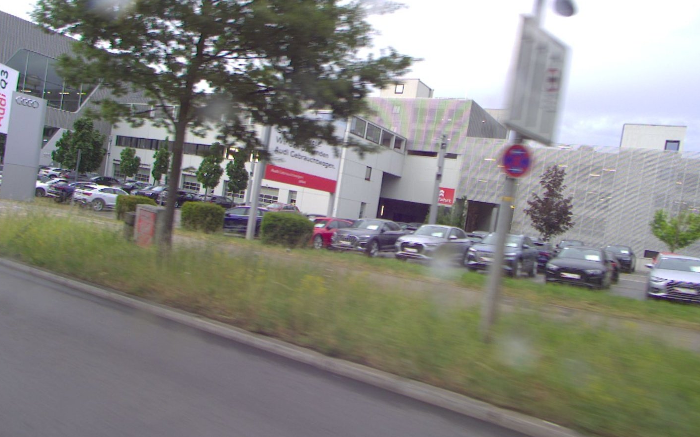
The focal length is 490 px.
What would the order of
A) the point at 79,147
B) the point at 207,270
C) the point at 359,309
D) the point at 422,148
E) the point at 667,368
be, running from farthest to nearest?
the point at 422,148
the point at 79,147
the point at 207,270
the point at 359,309
the point at 667,368

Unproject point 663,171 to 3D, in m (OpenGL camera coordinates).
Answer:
(32.44, 4.67, -49.99)

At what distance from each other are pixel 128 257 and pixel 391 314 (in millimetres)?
5754

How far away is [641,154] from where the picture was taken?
51175 mm

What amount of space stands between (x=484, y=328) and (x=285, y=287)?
9.75 ft

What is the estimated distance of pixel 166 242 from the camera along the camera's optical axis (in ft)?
30.6

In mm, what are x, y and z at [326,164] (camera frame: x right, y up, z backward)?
(-1197, 2696, -25730)

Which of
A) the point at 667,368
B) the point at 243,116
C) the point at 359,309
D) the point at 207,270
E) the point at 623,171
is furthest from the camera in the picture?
the point at 623,171

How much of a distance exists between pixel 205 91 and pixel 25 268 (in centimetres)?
455

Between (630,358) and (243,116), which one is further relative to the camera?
(243,116)

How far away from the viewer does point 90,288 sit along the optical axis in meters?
7.69

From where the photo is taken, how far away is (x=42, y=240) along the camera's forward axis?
427 inches

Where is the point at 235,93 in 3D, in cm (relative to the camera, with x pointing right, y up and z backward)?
(-192, 202, -830)

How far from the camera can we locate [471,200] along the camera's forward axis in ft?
219

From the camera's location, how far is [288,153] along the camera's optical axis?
23.1 metres

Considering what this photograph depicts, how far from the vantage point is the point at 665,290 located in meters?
14.3

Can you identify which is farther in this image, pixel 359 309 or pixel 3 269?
pixel 3 269

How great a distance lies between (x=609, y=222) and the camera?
172ft

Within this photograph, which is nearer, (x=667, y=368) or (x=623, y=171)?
(x=667, y=368)

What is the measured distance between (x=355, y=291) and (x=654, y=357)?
12.6 feet

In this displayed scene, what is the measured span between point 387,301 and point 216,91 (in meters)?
4.70

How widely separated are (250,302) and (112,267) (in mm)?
3517

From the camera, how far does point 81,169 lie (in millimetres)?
35144
